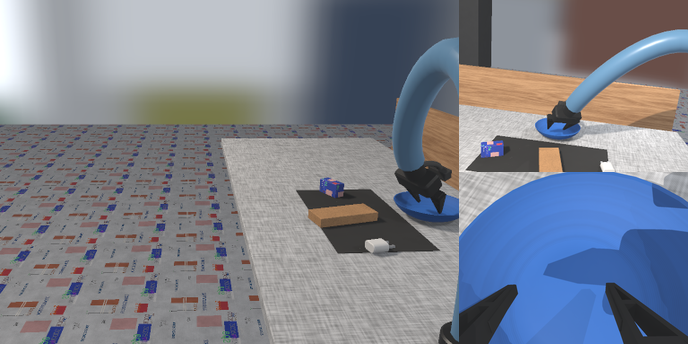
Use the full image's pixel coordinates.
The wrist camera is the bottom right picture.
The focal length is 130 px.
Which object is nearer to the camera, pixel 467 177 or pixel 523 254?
pixel 523 254

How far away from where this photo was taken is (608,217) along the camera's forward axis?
106 mm

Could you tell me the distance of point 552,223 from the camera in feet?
0.380

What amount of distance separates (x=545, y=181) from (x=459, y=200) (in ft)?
0.443

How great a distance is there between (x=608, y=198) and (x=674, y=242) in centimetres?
5.5

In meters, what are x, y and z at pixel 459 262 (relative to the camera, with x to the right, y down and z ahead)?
(-0.083, 0.003, 0.095)

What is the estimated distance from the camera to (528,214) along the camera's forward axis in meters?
0.112

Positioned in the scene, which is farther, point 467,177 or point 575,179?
point 467,177

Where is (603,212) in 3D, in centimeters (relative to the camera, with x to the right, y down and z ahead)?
(2.4, -3.7, 10.7)

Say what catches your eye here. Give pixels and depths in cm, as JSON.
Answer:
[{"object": "bowl", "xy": [577, 256], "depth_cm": 11.2}]

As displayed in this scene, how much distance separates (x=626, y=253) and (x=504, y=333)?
11.0cm

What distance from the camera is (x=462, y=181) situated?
17.4 centimetres

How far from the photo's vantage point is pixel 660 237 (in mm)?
91

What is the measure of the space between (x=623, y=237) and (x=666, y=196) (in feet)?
0.121

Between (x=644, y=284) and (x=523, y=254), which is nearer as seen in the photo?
(x=644, y=284)

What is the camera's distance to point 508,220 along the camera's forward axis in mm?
108

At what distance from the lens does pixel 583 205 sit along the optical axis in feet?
0.358

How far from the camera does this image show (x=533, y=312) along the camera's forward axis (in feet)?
0.338
